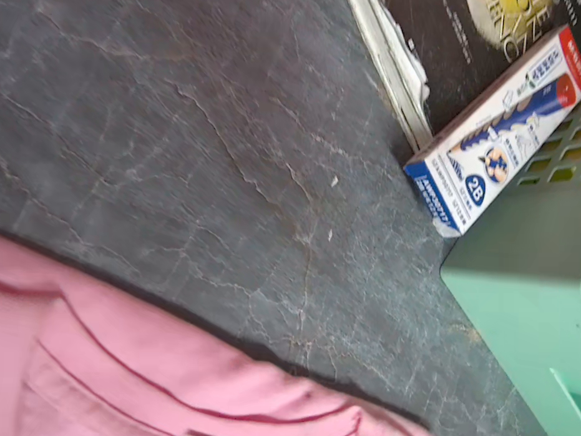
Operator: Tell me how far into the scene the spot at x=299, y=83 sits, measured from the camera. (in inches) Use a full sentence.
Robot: From where the picture was taken, the spot at x=299, y=83 is about 9.1 in away.
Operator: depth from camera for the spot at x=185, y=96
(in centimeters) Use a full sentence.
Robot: Relative to the camera, the spot at x=185, y=96 sits at a depth of 20.0 cm.
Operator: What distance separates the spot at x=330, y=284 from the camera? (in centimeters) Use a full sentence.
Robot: The spot at x=330, y=284 is at a depth of 23.8 cm.
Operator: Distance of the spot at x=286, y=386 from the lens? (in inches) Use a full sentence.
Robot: Along the camera's viewing axis, the spot at x=286, y=386 is 8.4 in out.
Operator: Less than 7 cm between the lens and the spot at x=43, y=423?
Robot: no
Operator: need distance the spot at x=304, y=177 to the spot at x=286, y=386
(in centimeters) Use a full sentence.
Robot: The segment joining the spot at x=304, y=177 and the spot at x=286, y=386 has a length of 10.3 cm.
